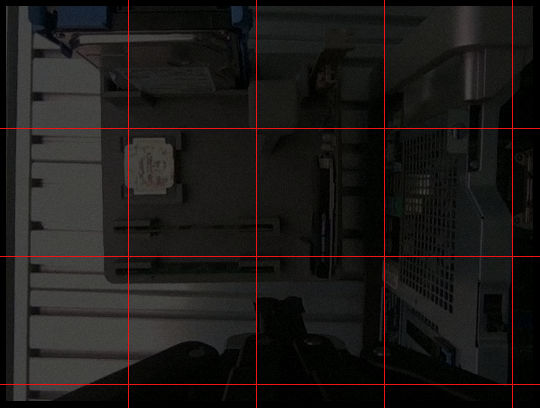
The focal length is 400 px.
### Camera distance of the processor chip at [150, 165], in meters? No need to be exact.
0.35 m

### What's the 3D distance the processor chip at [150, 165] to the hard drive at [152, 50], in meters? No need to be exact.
0.13 m

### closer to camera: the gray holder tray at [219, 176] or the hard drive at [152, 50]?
the hard drive

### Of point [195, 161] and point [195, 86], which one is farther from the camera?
point [195, 161]

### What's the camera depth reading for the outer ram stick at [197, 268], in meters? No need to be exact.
0.36 m

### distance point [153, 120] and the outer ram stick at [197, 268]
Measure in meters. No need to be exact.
0.14 m

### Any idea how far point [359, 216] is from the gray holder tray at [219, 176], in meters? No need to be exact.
0.13 m

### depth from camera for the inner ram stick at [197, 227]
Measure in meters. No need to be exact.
0.36 m

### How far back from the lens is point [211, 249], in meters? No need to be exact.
0.36 m

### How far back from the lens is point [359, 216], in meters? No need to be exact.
0.38 m

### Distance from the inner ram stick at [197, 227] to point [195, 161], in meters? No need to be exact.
0.06 m

